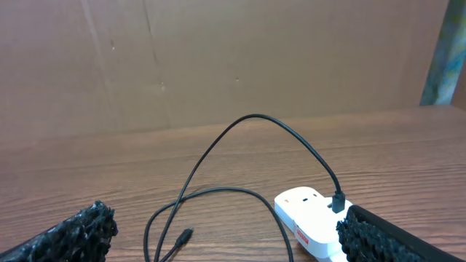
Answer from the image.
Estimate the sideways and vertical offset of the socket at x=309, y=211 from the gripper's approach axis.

right: 88mm, down: 122mm

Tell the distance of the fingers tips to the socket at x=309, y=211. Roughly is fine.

200mm

